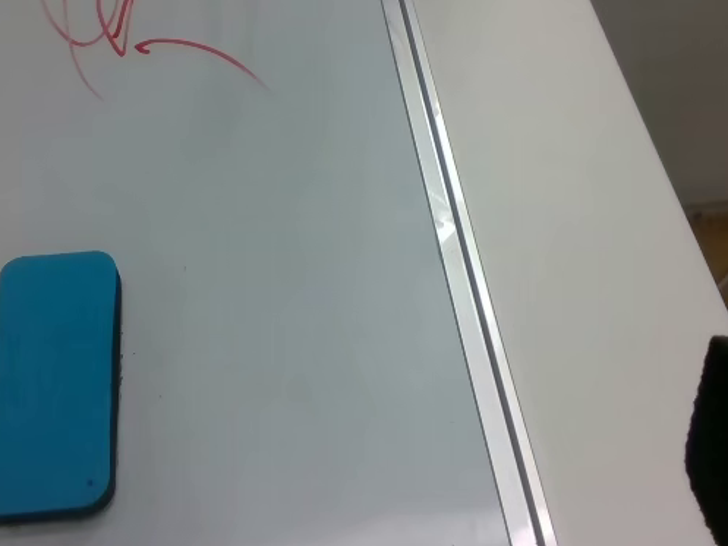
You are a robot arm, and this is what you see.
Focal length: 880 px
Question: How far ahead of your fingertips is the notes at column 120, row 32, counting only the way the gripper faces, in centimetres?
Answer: Roughly 43 centimetres

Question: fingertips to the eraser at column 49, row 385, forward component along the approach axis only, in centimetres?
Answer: Roughly 23 centimetres

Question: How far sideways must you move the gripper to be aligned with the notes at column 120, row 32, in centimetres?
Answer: Left by 11 centimetres

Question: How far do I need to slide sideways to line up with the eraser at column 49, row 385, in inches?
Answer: Left by 4 inches

